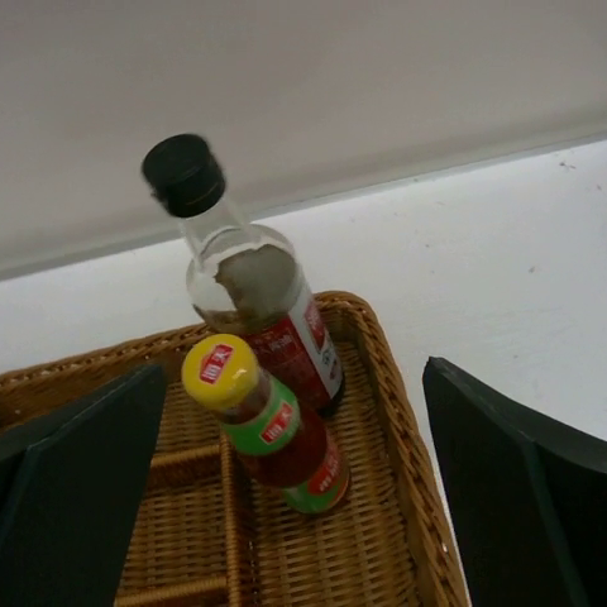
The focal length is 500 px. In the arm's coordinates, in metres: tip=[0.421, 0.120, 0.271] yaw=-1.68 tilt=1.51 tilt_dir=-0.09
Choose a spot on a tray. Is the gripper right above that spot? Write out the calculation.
Tray: pixel (353, 555)
Going straight down, the gripper lands at: (381, 541)
Error right in the image ~ -0.019 m
Error up in the image ~ -0.008 m
Image right, in the arm's axes = (cos(yaw), sin(yaw)) = (cos(-1.68), sin(-1.68)) = (-0.109, -0.994)
Image up, in the arm's axes = (-sin(yaw), cos(yaw)) = (0.994, -0.109)
Move = error right * image right + error up * image up = -0.019 * (-0.109, -0.994) + (-0.008) * (0.994, -0.109) = (-0.006, 0.020) m
New position = tip + move = (0.421, 0.120) + (-0.006, 0.020) = (0.415, 0.140) m
Distance to move = sqrt((-0.006)**2 + 0.020**2) = 0.021 m
Lined up (within 0.02 m)? 0.021 >= 0.02, so no
